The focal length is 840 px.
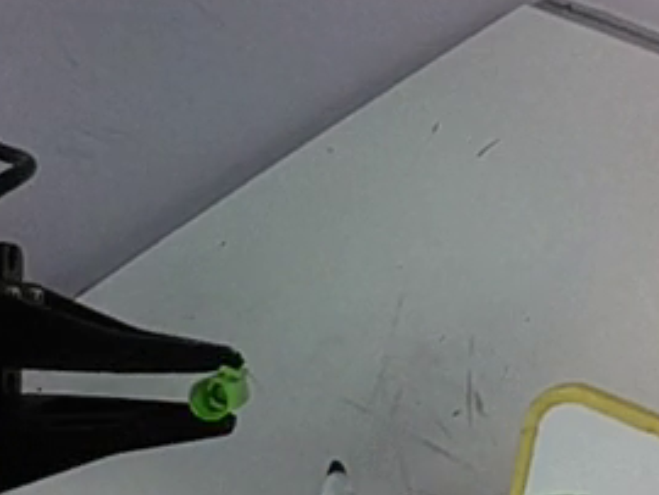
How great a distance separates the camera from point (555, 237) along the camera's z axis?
1.932 ft

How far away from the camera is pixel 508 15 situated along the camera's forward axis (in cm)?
84.0

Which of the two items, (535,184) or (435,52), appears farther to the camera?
(435,52)

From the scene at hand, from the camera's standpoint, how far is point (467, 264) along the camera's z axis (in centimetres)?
60.0

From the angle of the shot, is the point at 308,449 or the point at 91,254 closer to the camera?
the point at 308,449

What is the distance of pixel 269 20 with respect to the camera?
28.71 inches

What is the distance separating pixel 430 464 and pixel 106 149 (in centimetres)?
39.0

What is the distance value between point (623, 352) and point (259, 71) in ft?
1.36

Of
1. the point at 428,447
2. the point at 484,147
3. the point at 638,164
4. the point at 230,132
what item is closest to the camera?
the point at 428,447

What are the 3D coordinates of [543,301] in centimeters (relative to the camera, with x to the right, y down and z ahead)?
(14.3, 3.6, 55.0)

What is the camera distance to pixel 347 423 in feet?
1.75

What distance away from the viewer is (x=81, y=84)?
662 mm

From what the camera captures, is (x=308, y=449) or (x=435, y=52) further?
(x=435, y=52)

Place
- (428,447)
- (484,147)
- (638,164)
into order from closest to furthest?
(428,447) < (638,164) < (484,147)

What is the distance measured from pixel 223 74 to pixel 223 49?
2.3cm

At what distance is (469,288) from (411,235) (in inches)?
3.13

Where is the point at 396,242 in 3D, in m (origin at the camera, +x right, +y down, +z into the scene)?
(0.051, -0.004, 0.643)

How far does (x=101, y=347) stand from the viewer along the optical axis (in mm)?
210

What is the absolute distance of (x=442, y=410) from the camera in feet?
1.69

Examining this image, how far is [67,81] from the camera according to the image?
0.65 meters

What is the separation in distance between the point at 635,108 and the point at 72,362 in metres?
0.57

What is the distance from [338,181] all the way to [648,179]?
26.3cm

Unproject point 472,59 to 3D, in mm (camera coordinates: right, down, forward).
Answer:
(139, -183, 796)
